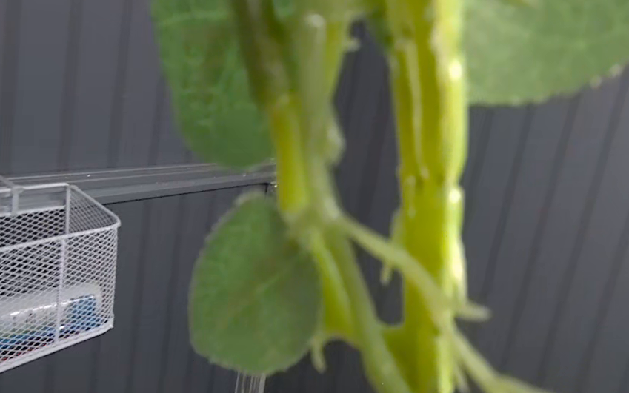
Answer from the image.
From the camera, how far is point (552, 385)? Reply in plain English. Roughly 0.688 m.
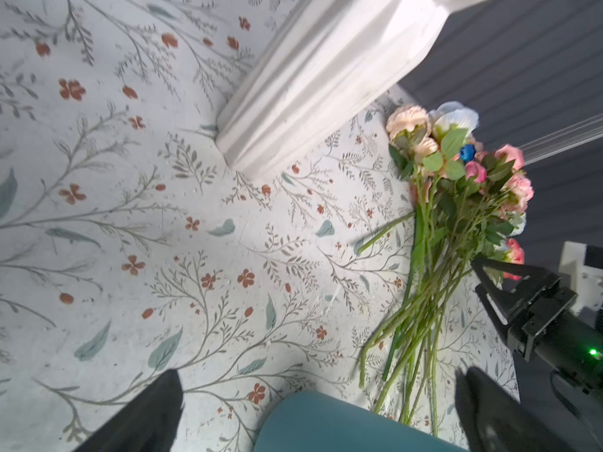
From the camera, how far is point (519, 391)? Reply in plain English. Roughly 0.604 m.
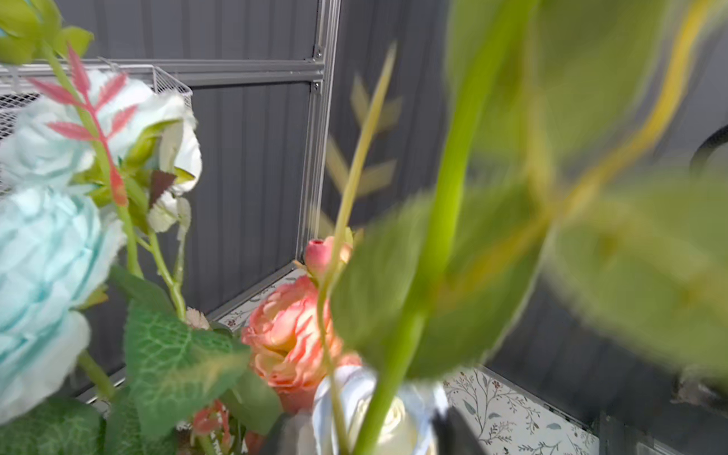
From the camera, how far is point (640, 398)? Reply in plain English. Roughly 0.686 m.
